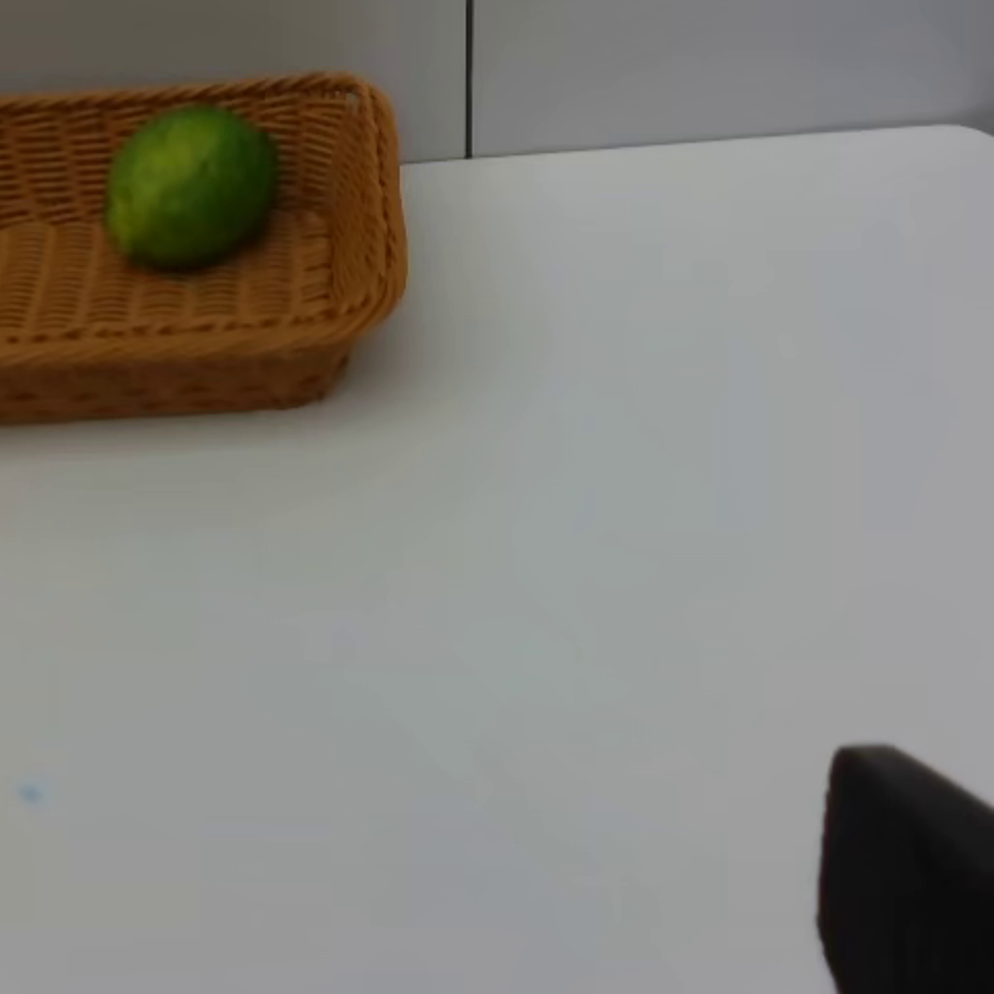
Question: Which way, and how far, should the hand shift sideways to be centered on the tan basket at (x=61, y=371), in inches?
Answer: Roughly 4.4 inches to the left for the tan basket.

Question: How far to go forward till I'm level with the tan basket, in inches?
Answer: About 15.4 inches.

